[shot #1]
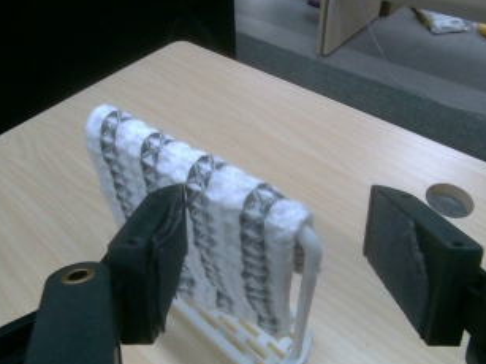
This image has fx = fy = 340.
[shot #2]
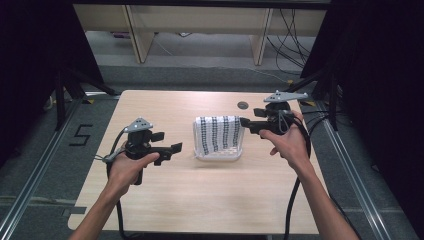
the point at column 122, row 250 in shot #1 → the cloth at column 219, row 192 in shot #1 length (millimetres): 90
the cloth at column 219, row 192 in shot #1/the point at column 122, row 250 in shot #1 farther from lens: cloth at column 219, row 192 in shot #1
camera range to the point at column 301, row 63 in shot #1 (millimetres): 1732
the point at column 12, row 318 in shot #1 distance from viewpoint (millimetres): 324
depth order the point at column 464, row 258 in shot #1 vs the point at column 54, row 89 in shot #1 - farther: point at column 54, row 89 in shot #1
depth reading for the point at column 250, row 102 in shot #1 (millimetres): 522
